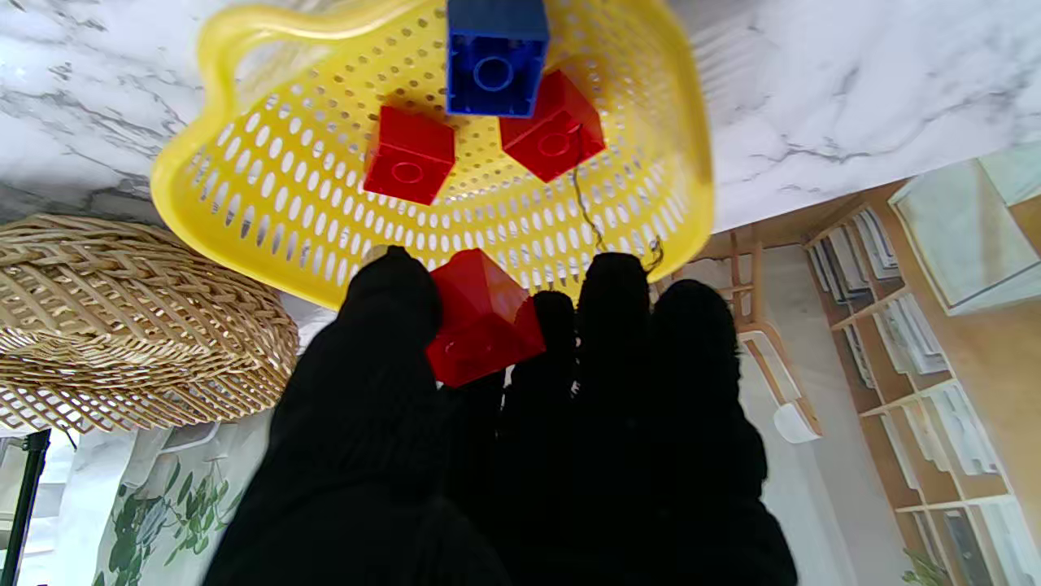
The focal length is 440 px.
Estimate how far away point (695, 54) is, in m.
0.18
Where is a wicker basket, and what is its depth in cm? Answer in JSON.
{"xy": [150, 338], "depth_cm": 21.4}
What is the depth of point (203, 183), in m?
0.14
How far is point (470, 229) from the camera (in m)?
0.24
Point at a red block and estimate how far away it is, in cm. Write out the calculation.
Pixel: (555, 139)
Edges: (519, 162), (586, 101)
Apparent size = √((586 − 519)² + (162 − 101)²) = 91 px
Physical size ≈ 3.6 cm
Depth = focal length × physical size ÷ apparent size = 440 × 3.6 ÷ 91 = 17.4 cm
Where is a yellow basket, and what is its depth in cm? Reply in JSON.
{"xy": [265, 202], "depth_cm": 16.8}
